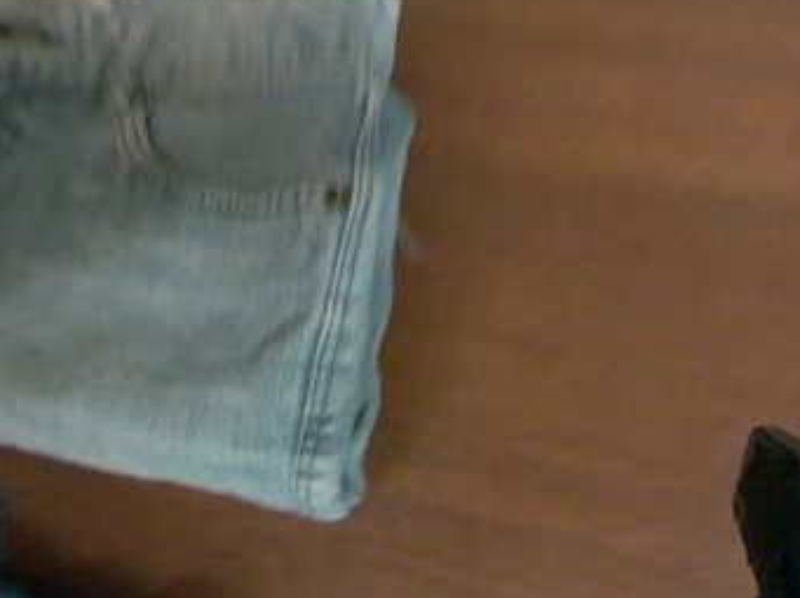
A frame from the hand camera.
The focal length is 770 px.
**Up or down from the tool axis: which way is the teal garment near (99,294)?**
Move the gripper down.

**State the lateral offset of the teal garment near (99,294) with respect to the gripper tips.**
Something like 10.6 centimetres left.

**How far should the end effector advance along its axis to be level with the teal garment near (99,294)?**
17.7 centimetres forward.

